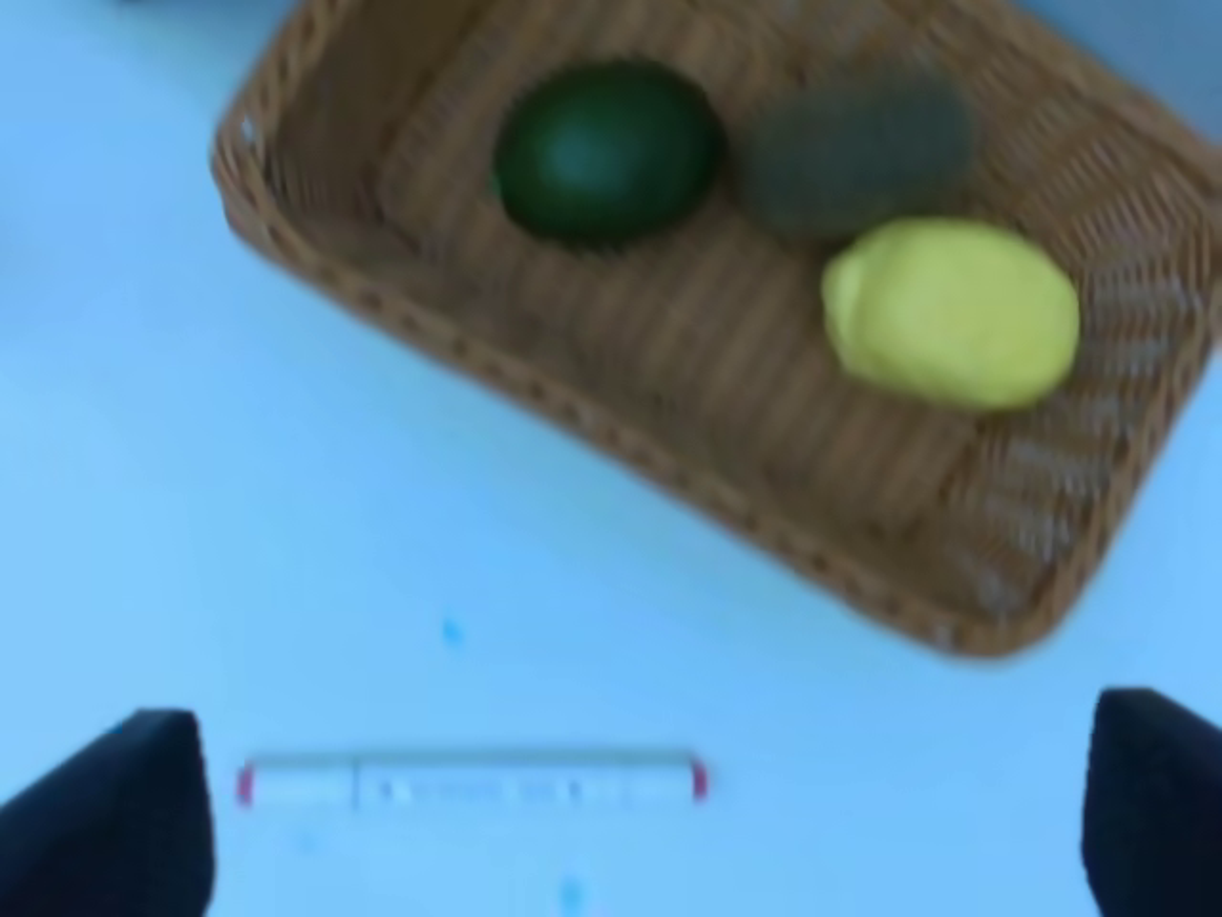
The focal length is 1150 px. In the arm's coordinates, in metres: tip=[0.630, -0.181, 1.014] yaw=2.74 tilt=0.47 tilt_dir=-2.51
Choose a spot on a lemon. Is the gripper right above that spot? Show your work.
Lemon: at (951, 314)
Where the gripper would land: (412, 563)
Gap right in the image ≈ 0.162 m
Gap up in the image ≈ 0.081 m
Image right, in the arm's axes = (cos(yaw), sin(yaw)) = (cos(2.74), sin(2.74)) = (-0.920, 0.391)
Image up, in the arm's axes = (-sin(yaw), cos(yaw)) = (-0.391, -0.920)
Move = gap right * image right + gap up * image up = 0.162 * (-0.920, 0.391) + 0.081 * (-0.391, -0.920) = (-0.181, -0.011) m
New position = tip + move = (0.630, -0.181) + (-0.181, -0.011) = (0.449, -0.192) m
Length of the move = sqrt((-0.181)^2 + (-0.011)^2) = 0.181 m
Lined up (within 0.02 m)? 0.181 >= 0.02, so no
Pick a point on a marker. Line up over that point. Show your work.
Marker: at (426, 778)
Where the gripper would land: (412, 563)
Gap right in the image ≈ 0.005 m
Gap up in the image ≈ -0.073 m
Image right, in the arm's axes = (cos(yaw), sin(yaw)) = (cos(2.74), sin(2.74)) = (-0.920, 0.391)
Image up, in the arm's axes = (-sin(yaw), cos(yaw)) = (-0.391, -0.920)
Move = gap right * image right + gap up * image up = 0.005 * (-0.920, 0.391) + (-0.073) * (-0.391, -0.920) = (0.024, 0.069) m
New position = tip + move = (0.630, -0.181) + (0.024, 0.069) = (0.654, -0.112) m
Length of the move = sqrt(0.024^2 + 0.069^2) = 0.073 m
Lined up to begin with (within 0.02 m)? 0.073 >= 0.02, so no
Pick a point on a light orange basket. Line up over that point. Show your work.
Light orange basket: at (961, 526)
Where the gripper would land: (412, 563)
Gap right in the image ≈ 0.191 m
Gap up in the image ≈ 0.011 m
Image right, in the arm's axes = (cos(yaw), sin(yaw)) = (cos(2.74), sin(2.74)) = (-0.920, 0.391)
Image up, in the arm's axes = (-sin(yaw), cos(yaw)) = (-0.391, -0.920)
Move = gap right * image right + gap up * image up = 0.191 * (-0.920, 0.391) + 0.011 * (-0.391, -0.920) = (-0.180, 0.065) m
New position = tip + move = (0.630, -0.181) + (-0.180, 0.065) = (0.450, -0.116) m
Length of the move = sqrt((-0.180)^2 + 0.065^2) = 0.191 m
Lined up to begin with (within 0.02 m)? 0.191 >= 0.02, so no
